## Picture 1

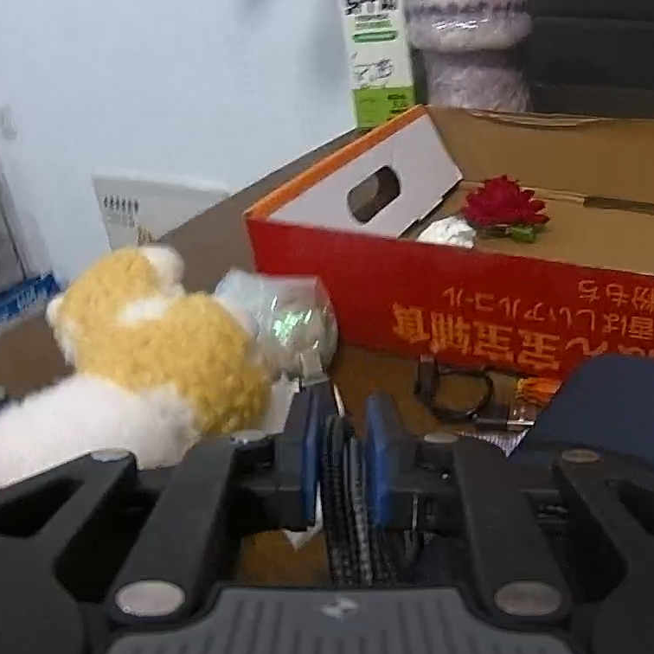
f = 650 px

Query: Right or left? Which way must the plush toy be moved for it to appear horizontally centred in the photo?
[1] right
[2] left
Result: 1
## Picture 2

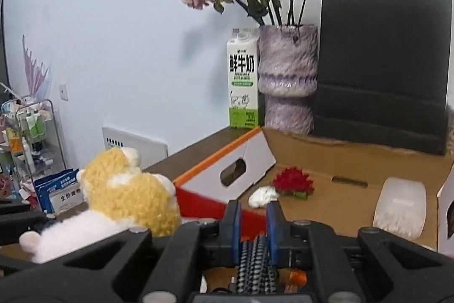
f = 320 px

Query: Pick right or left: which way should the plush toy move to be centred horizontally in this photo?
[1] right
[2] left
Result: 1
